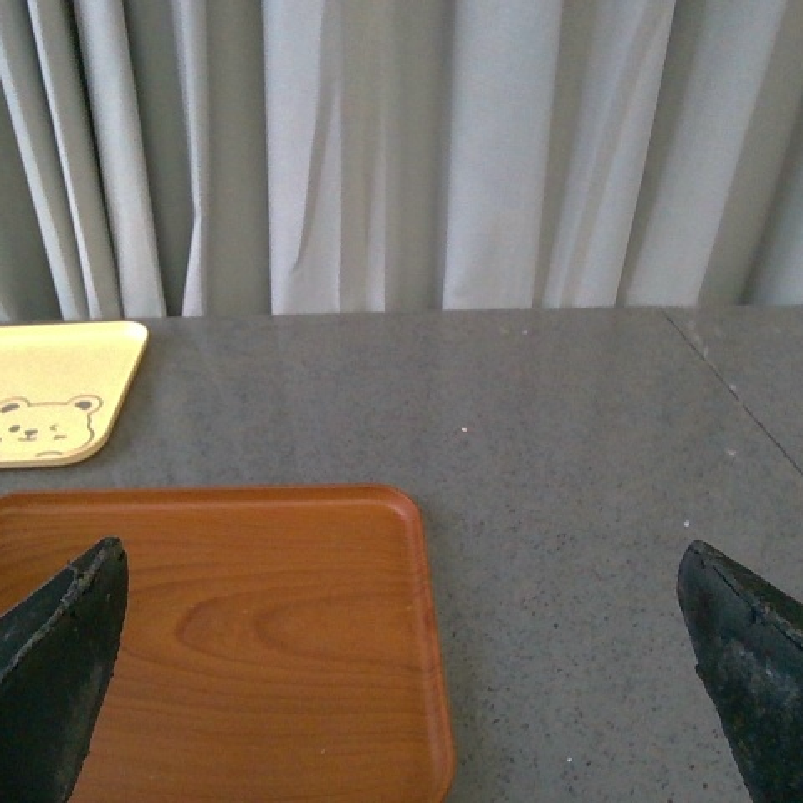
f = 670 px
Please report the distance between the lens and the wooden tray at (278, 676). 35.1 cm
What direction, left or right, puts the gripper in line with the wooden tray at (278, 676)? left
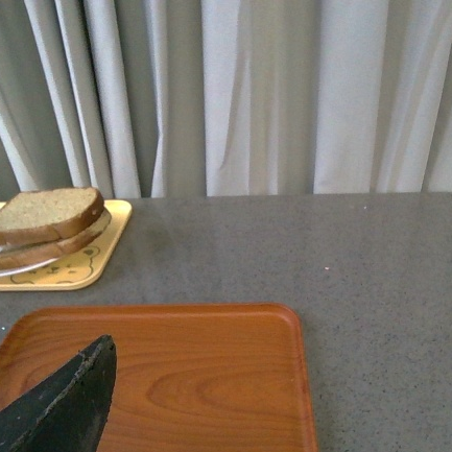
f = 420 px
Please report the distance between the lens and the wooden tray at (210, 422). 35.2 cm
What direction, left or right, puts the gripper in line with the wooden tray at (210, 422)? left
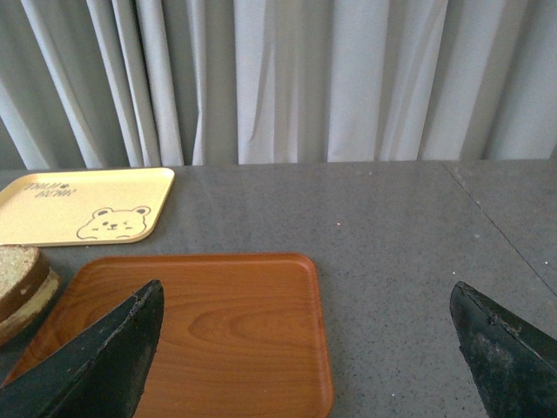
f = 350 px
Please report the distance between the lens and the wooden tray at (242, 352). 35.2 cm
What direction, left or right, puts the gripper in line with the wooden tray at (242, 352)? left
